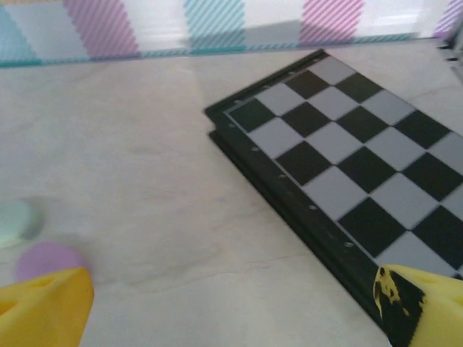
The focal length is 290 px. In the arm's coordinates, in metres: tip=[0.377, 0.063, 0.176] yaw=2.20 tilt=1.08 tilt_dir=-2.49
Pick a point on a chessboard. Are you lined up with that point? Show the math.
Chessboard: pixel (359, 170)
Spot straight below the gripper: (242, 338)
Offset right in the picture ≈ 0.112 m
Offset up in the picture ≈ 0.128 m
Picture right, in the arm's axes = (cos(yaw), sin(yaw)) = (cos(2.20), sin(2.20)) = (-0.589, 0.808)
Picture up, in the arm's axes = (-sin(yaw), cos(yaw)) = (-0.808, -0.589)
Move = offset right × picture right + offset up × picture up = 0.112 × (-0.589, 0.808) + 0.128 × (-0.808, -0.589) = (-0.169, 0.015) m
Target = tip + move = (0.377, 0.063) + (-0.169, 0.015) = (0.208, 0.078) m
Length of the move = √((-0.169)² + 0.015²) = 0.170 m
Lined up (within 0.02 m)? 0.170 ≥ 0.02, so no
